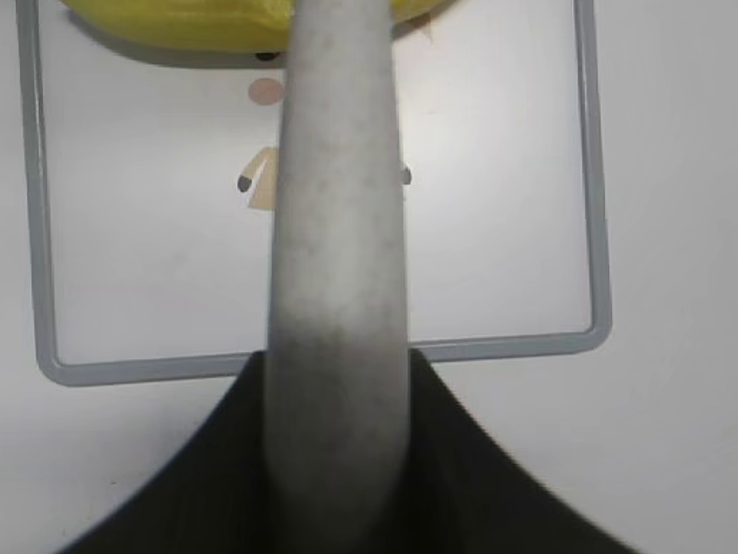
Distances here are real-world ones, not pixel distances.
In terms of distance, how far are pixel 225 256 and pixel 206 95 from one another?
2.46 inches

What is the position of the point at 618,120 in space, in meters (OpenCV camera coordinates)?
(0.099, -0.062, 0.282)

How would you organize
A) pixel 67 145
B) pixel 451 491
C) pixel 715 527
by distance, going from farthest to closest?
1. pixel 715 527
2. pixel 67 145
3. pixel 451 491

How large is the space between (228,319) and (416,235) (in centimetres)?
8.0

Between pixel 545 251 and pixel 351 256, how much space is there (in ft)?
0.654

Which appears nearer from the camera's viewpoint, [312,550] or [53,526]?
[312,550]

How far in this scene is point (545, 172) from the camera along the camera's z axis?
0.276m

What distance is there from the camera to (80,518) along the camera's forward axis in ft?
0.897

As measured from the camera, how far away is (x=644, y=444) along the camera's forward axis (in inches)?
11.29

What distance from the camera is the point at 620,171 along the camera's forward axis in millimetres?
283

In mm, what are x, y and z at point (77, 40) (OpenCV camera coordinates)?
(-111, -90, 264)

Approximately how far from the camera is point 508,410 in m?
0.284

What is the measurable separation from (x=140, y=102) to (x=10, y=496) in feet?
0.525

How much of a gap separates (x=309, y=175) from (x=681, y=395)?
0.243 meters

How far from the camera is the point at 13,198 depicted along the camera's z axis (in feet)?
0.879

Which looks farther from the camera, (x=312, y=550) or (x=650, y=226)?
(x=650, y=226)

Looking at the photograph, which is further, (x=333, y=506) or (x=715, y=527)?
(x=715, y=527)

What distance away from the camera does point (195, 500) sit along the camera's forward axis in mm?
77

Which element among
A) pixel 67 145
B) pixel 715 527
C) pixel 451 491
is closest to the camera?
pixel 451 491

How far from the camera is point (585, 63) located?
27.5cm

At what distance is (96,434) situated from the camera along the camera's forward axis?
273mm

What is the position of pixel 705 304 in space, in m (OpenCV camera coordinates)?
(0.134, 0.011, 0.287)
